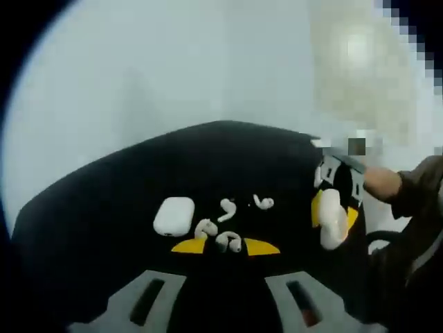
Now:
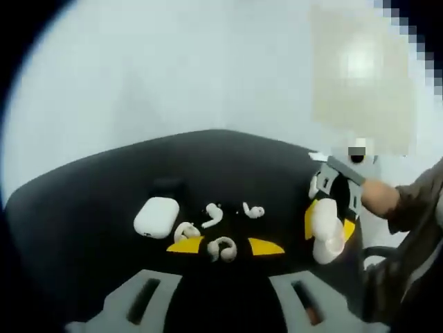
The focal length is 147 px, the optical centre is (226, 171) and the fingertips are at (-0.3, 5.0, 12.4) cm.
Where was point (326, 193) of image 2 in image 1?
[330, 183]
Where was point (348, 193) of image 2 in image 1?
[351, 182]
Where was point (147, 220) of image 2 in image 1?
[166, 220]
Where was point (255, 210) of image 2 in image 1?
[265, 201]
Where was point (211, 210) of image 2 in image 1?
[225, 205]
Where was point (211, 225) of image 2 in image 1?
[226, 219]
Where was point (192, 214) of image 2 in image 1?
[206, 210]
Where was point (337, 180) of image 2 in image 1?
[340, 169]
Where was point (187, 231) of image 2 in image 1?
[206, 227]
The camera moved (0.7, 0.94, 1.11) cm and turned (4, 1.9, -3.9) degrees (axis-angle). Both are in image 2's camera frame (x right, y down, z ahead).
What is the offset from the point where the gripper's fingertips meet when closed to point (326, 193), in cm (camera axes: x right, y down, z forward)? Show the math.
In image 1: (330, 183)
Lens distortion: too large to triangulate
Depth by eye ≈ 15.8 cm
Right of the camera ≈ 13.1 cm
Down from the camera ≈ 2.9 cm
Offset = (right, down, depth) - fingertips = (13.1, 2.9, 15.8) - (-0.3, 5.0, 12.4) = (13.4, -2.1, 3.4) cm
Between the fingers? no
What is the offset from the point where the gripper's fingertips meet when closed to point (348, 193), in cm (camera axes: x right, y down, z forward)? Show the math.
In image 1: (351, 182)
Lens distortion: too large to triangulate
Depth by eye ≈ 15.9 cm
Right of the camera ≈ 18.1 cm
Down from the camera ≈ 3.3 cm
Offset = (right, down, depth) - fingertips = (18.1, 3.3, 15.9) - (-0.3, 5.0, 12.4) = (18.4, -1.7, 3.5) cm
Between the fingers? no
